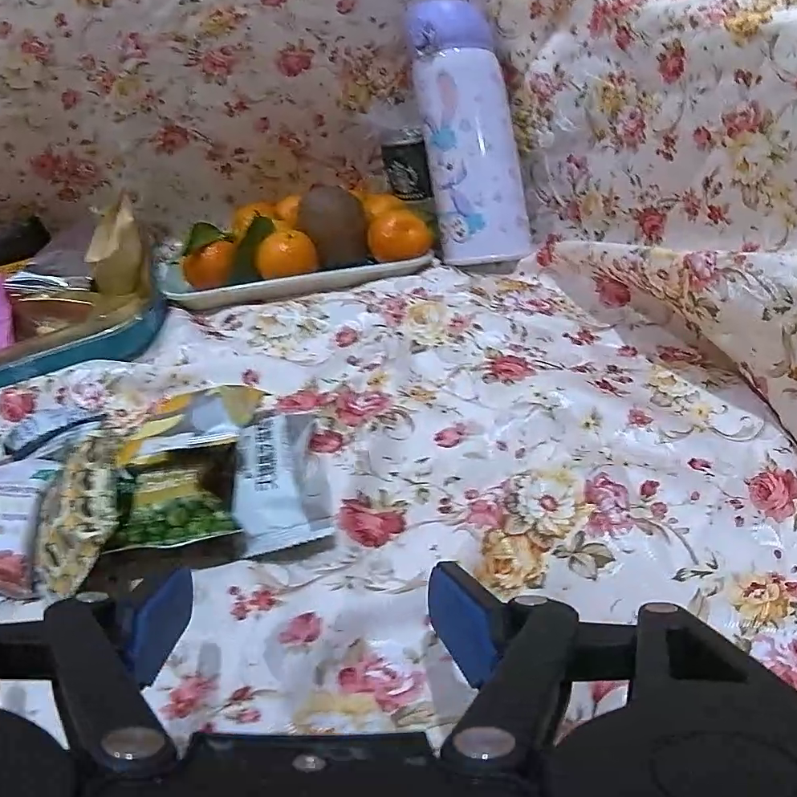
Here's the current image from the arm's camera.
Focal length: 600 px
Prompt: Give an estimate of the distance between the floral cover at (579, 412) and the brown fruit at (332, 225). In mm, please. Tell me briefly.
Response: 225 millimeters

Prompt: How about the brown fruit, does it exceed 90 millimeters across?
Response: no

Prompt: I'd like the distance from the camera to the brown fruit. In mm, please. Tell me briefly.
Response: Looks like 397 millimeters.

